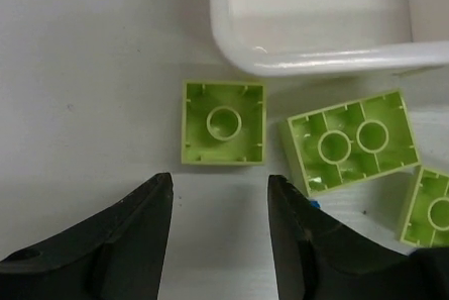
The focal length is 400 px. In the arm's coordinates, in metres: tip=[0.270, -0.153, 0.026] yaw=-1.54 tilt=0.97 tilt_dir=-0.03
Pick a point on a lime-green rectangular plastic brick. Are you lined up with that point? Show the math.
Lime-green rectangular plastic brick: pixel (223, 113)
Where the gripper would land if lowered vertically: (222, 181)
Error right in the picture ≈ 0.000 m
Error up in the picture ≈ 0.027 m
Picture right, in the arm's axes = (cos(yaw), sin(yaw)) = (cos(-1.54), sin(-1.54)) = (0.031, -1.000)
Picture up, in the arm's axes = (-sin(yaw), cos(yaw)) = (1.000, 0.031)
Move = error right × picture right + error up × picture up = 0.000 × (0.031, -1.000) + 0.027 × (1.000, 0.031) = (0.027, 0.001) m
New position = tip + move = (0.270, -0.153) + (0.027, 0.001) = (0.297, -0.152) m
Length of the move = √(0.027² + 0.001²) = 0.027 m
Lined up (within 0.02 m)? 0.027 ≥ 0.02, so no
